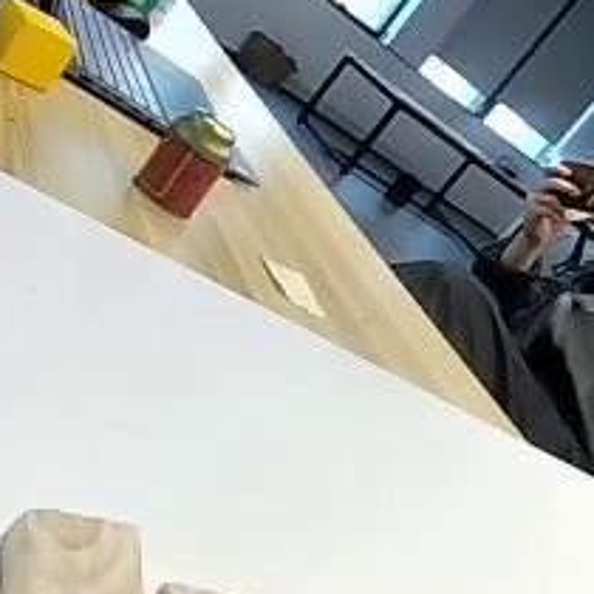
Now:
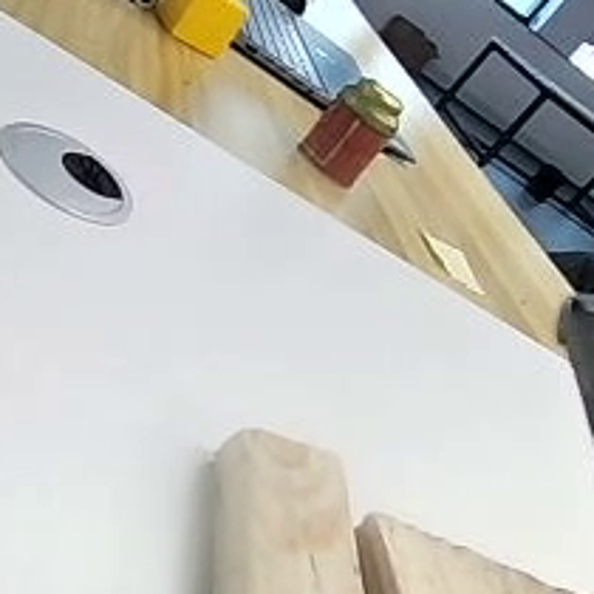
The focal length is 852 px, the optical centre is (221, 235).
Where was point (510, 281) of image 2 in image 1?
[353, 300]
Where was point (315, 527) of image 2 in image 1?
out of view
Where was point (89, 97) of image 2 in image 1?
out of view
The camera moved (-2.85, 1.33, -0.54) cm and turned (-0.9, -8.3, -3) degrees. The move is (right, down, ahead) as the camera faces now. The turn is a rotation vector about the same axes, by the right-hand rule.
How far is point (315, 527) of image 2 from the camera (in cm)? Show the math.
Match in image 1: out of view, so can't triangulate
Depth by eye ≈ 22.0 cm
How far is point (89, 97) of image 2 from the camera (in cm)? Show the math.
Match in image 1: out of view, so can't triangulate
Depth by eye ≈ 40.7 cm
